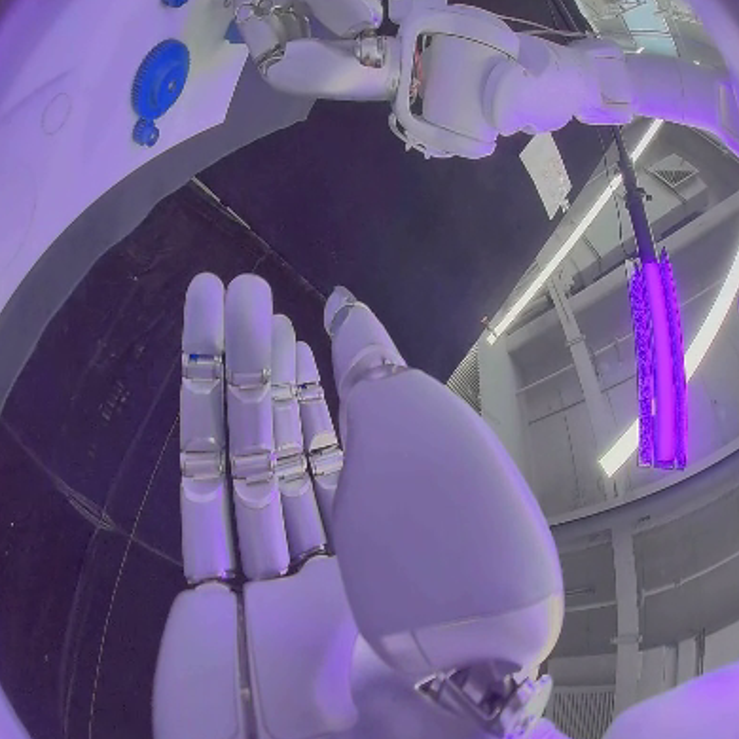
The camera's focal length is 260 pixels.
What is the distance between the camera and the surface at [321, 342] (mm)? Return JSON. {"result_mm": 938}
How far away does the surface at [410, 190] sit from the point where this was shot (mm)? Return JSON. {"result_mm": 876}
Estimate how far from the lens the surface at [597, 275] is. Report lengths in mm. Return JSON. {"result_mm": 2307}
If you measured straight from the surface at [150, 398] to the surface at [154, 330] with a ruler, what would you get (mm)? Return JSON. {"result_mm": 157}
Compute the depth of the surface at [429, 311] in camera coordinates. Report lengths in mm. Return JSON. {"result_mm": 1099}
Estimate how far from the lens the surface at [571, 576] is. Report lengths in mm. Return JSON. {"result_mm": 1362}
What distance separates the surface at [150, 398] from the camera (mm)? Return JSON. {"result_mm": 545}
Compute the depth of the surface at [154, 330] in camera coordinates. Report lengths in mm. Return JSON. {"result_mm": 580}
